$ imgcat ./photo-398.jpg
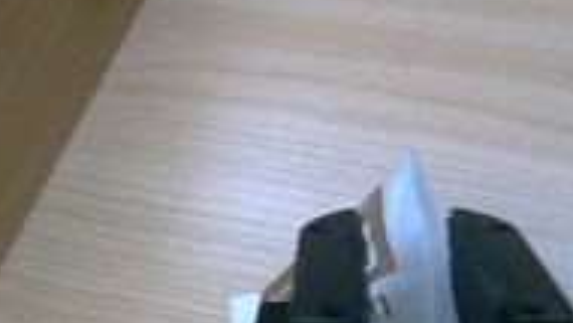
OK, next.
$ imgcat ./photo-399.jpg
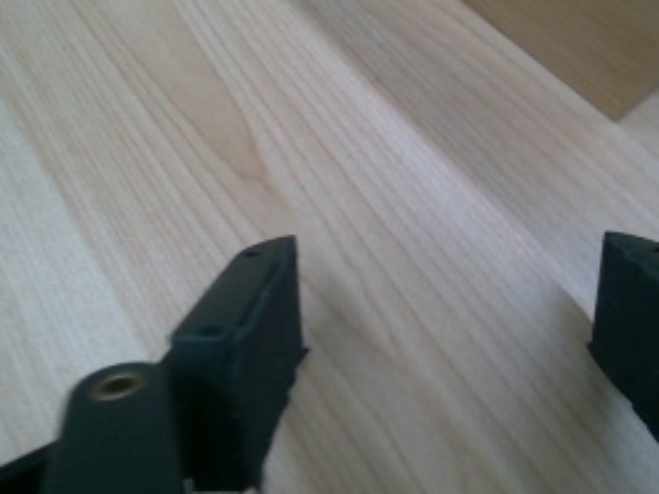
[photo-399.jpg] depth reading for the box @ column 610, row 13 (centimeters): 10.7
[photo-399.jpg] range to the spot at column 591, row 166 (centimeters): 11.7
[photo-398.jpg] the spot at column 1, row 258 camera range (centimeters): 18.1
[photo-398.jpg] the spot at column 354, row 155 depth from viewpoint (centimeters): 17.2
